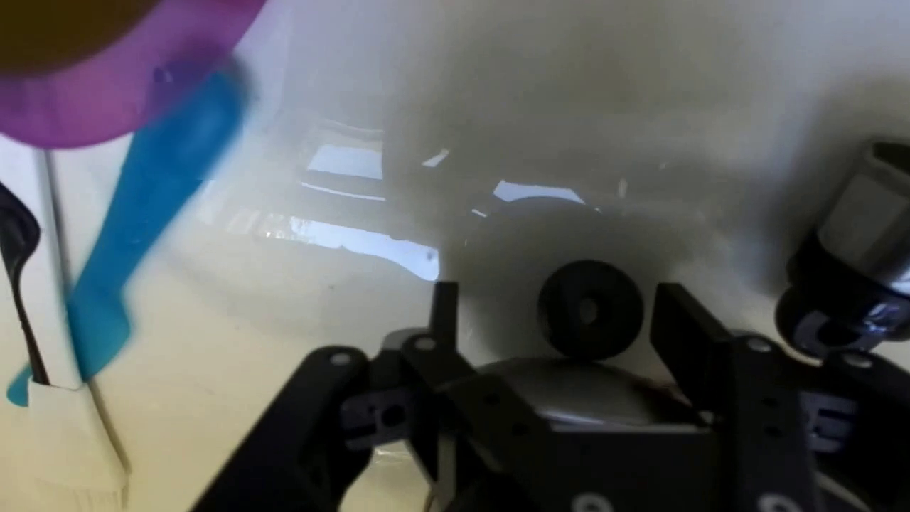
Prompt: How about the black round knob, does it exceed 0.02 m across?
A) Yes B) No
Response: A

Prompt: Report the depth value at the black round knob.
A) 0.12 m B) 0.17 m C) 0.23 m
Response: B

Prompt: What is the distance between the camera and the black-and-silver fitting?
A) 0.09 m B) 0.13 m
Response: B

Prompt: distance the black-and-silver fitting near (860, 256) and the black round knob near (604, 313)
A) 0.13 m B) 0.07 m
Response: B

